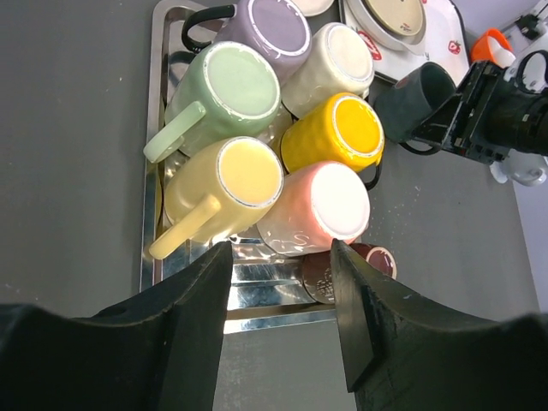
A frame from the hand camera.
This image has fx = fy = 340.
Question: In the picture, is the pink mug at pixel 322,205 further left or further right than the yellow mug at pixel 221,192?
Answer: right

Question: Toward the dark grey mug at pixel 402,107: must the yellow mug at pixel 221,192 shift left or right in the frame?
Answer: right

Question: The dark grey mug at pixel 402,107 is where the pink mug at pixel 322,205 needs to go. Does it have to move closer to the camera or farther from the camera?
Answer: farther

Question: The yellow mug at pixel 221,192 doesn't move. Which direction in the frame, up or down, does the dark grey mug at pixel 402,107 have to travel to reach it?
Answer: down

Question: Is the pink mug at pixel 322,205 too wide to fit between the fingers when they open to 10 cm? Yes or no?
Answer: no

